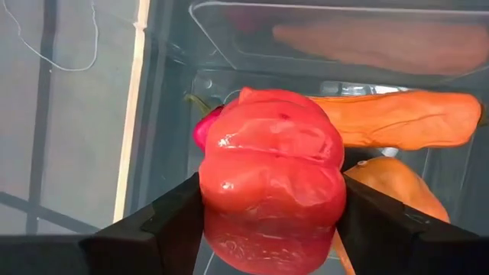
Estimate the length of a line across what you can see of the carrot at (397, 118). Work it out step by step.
Actual span ≈ 3.4 cm
Opposite edges: (396, 92), (400, 148)
Span in the image = √((400 − 396)² + (148 − 92)²) = 56 px
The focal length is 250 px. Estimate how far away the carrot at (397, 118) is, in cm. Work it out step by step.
Distance = focal length × actual span / span in the image = 250 × 3.4 / 56 = 15.2 cm
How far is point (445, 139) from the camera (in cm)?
14.0
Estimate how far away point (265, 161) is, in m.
0.085
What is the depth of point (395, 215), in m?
0.067
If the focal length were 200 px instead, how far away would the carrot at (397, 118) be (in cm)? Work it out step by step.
Distance = focal length × actual span / span in the image = 200 × 3.4 / 56 = 12.1 cm
